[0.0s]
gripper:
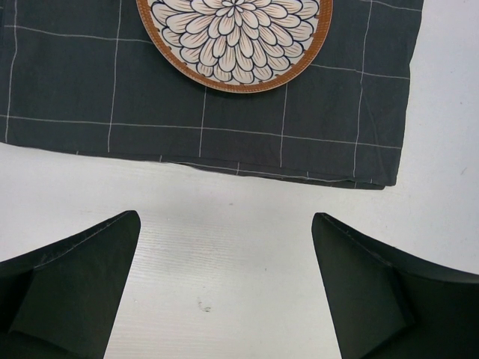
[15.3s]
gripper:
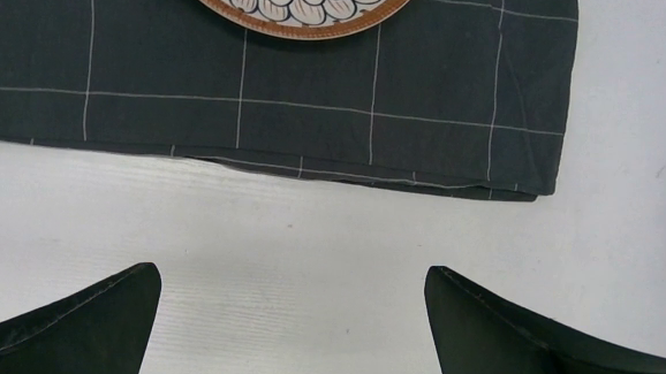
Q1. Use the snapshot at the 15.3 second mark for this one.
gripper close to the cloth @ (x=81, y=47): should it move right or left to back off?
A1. right

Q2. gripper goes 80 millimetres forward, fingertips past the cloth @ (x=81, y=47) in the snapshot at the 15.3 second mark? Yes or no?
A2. no

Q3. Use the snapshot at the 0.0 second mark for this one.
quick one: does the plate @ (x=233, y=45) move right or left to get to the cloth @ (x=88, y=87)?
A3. left

